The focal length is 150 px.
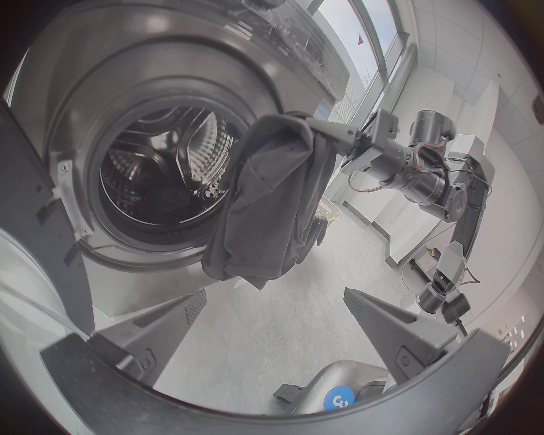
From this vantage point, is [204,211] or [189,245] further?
[204,211]

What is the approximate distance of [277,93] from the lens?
20.1 cm

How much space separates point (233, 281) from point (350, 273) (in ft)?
2.940

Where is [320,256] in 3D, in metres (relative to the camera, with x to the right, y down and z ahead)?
(0.358, 0.293, 1.035)

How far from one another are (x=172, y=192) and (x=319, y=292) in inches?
33.43

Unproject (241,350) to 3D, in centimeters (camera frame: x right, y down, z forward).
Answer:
(-10.7, 48.1, 40.8)

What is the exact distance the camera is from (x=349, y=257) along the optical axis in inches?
47.29

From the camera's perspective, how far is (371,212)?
2096mm

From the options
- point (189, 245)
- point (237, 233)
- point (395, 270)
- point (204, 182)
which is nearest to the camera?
point (237, 233)

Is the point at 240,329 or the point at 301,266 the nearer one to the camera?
the point at 240,329

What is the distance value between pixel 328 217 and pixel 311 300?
1.790 ft

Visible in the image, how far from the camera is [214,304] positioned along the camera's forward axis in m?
0.505

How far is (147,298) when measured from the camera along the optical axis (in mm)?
330

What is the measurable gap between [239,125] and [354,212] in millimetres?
2523

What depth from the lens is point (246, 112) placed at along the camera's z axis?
0.205 meters

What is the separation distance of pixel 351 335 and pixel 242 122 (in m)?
1.010

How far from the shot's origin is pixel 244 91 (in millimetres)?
177

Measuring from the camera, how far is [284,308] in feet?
2.020

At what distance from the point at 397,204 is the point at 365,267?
153.6cm

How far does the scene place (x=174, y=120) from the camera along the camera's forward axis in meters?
0.333

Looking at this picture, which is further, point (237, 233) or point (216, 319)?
point (216, 319)

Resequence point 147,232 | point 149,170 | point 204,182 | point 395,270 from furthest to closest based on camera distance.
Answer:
point 395,270, point 204,182, point 149,170, point 147,232

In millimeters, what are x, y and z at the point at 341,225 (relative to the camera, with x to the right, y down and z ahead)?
(844, 107, 1677)
